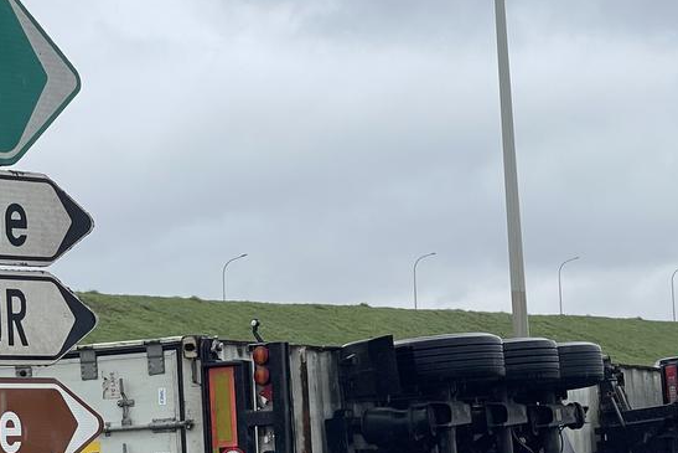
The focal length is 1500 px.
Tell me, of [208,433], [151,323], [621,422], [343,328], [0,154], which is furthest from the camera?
[343,328]

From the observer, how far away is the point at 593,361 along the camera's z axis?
42.8 feet

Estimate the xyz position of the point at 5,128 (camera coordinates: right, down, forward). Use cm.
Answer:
(-106, -31, 481)

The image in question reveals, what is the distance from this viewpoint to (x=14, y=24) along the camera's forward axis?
193 inches

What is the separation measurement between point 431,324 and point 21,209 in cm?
7298

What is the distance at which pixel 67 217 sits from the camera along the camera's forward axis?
191 inches

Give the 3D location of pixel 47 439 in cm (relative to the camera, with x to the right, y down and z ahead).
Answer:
(-90, 66, 459)

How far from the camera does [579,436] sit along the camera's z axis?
15106 mm

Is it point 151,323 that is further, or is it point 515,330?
point 151,323

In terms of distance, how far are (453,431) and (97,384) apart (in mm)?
2702

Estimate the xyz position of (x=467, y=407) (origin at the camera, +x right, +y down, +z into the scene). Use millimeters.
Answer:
(992, 1394, 11551)

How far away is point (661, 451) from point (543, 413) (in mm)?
3557

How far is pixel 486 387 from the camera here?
12.0 metres

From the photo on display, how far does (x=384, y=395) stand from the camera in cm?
1150

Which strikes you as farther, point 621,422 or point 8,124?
point 621,422

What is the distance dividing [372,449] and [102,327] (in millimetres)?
41561

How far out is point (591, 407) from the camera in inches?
611

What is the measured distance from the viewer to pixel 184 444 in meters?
10.7

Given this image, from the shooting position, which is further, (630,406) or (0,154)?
(630,406)

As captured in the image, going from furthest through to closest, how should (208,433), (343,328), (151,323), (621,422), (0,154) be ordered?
(343,328) > (151,323) > (621,422) > (208,433) > (0,154)

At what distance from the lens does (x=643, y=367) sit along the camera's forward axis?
54.9ft

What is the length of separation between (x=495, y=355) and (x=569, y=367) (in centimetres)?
160

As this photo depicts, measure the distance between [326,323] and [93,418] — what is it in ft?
212
